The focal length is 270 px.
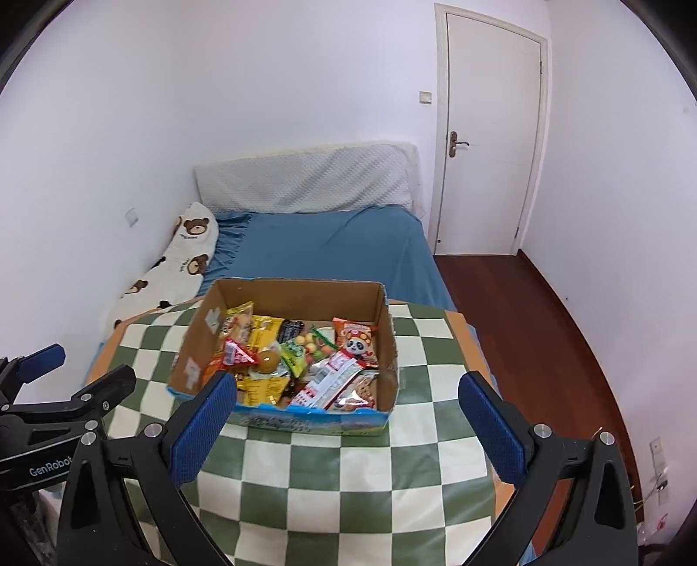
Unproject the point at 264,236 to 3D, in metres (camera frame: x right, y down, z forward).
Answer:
(-0.506, -0.349, 1.596)

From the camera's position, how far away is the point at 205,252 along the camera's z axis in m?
1.45

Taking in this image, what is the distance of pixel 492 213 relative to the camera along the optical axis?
6.643ft

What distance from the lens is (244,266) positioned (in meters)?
1.39

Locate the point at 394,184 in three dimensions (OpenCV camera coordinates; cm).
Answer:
(34.1, -75.4, 174.3)

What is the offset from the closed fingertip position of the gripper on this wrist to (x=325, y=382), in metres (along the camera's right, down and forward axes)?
(-0.037, 0.121, 0.324)

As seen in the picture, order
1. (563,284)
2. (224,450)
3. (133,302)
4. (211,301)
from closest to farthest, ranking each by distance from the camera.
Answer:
(224,450) → (211,301) → (133,302) → (563,284)

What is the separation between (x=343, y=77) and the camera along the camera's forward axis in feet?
4.25

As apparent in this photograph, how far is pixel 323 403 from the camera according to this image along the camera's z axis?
1.402 feet

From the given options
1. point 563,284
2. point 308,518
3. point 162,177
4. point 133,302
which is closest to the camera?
point 308,518

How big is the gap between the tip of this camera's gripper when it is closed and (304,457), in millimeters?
366

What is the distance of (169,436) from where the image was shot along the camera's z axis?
6.1cm

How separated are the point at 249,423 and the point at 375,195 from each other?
5.587ft

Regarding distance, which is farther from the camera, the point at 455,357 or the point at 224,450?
the point at 455,357

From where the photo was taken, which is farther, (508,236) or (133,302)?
(508,236)

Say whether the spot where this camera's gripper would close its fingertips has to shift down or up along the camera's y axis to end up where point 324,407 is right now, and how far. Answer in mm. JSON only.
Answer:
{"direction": "down", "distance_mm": 157}

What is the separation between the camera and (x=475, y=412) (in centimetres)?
9.1

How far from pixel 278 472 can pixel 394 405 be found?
233 mm

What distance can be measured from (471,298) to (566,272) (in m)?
0.88

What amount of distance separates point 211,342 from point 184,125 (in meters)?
1.82

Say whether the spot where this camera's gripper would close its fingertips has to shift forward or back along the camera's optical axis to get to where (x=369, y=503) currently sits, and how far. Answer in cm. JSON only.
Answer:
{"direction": "forward", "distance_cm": 20.5}

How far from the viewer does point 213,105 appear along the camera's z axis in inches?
53.08

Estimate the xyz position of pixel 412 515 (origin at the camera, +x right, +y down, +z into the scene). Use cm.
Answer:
(10.8, 36.1, 31.2)

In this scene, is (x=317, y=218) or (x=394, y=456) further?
(x=317, y=218)

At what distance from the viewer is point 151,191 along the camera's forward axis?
1.23 metres

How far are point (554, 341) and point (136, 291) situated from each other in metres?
2.63

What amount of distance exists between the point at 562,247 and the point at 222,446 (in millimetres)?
2406
